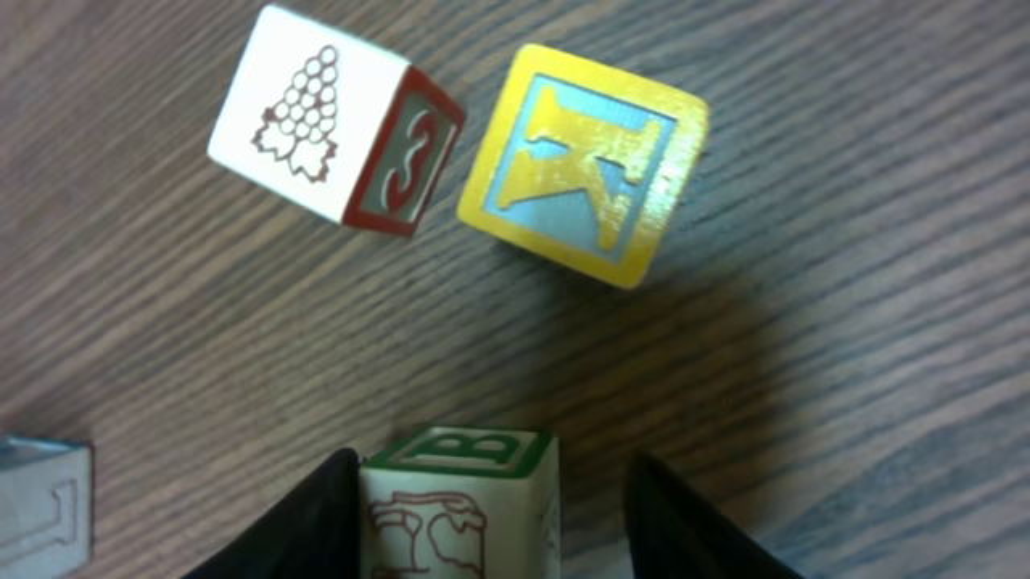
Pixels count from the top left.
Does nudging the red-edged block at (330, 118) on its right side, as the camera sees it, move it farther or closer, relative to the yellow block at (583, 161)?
farther
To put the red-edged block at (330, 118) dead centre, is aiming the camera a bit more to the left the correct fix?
yes
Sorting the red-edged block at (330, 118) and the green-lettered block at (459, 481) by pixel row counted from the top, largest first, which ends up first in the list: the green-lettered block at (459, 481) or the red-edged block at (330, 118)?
the green-lettered block
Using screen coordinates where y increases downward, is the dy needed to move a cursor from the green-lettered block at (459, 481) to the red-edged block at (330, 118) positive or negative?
negative
